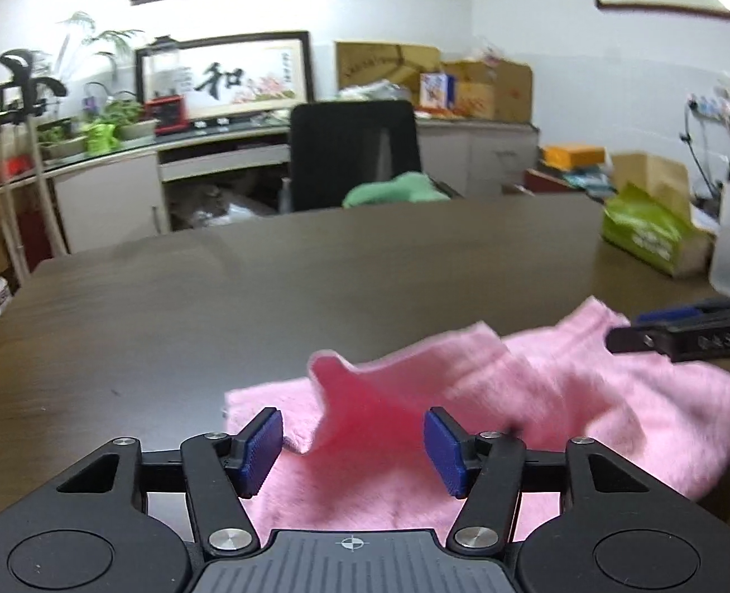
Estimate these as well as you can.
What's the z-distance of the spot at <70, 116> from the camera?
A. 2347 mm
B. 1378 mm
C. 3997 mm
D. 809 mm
B. 1378 mm
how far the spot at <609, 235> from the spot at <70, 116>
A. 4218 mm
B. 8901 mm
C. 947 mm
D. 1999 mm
D. 1999 mm
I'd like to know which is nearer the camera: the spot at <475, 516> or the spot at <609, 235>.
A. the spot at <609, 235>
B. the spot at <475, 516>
B. the spot at <475, 516>
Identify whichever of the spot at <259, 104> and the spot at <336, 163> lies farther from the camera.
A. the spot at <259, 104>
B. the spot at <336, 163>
A. the spot at <259, 104>
